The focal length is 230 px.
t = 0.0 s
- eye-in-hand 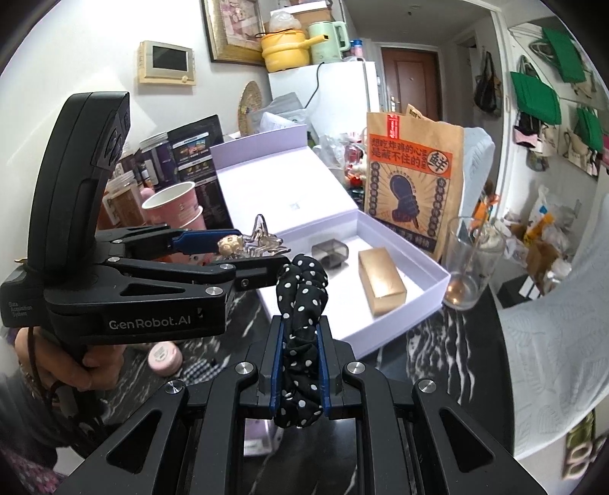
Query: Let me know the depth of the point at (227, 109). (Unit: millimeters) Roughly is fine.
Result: 791
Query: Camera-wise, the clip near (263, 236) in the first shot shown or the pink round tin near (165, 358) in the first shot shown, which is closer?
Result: clip
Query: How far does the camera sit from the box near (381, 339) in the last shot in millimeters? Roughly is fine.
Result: 252
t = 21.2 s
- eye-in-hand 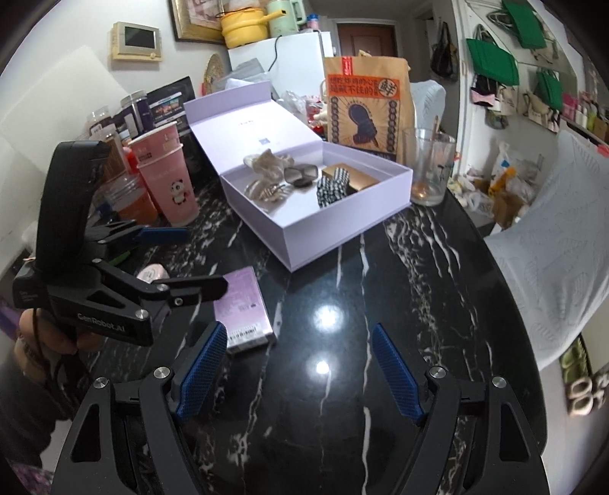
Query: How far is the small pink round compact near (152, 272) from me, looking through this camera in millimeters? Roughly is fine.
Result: 266
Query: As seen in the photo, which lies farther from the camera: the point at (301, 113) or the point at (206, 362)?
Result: point at (301, 113)
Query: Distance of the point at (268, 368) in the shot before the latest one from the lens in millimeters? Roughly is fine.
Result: 78
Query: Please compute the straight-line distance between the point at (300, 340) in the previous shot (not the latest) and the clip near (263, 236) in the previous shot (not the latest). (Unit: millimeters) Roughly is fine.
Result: 94
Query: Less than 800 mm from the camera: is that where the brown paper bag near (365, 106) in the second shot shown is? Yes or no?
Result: yes
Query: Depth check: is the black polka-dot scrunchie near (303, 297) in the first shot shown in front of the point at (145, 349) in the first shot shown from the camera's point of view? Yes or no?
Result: yes
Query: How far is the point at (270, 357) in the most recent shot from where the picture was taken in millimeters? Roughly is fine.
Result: 193
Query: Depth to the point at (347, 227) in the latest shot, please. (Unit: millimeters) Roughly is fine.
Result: 277
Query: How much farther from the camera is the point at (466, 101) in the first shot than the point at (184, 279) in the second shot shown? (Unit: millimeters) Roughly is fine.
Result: 1767
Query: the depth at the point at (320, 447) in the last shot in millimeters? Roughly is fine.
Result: 131
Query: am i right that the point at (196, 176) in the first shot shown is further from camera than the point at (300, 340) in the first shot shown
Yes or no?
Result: yes
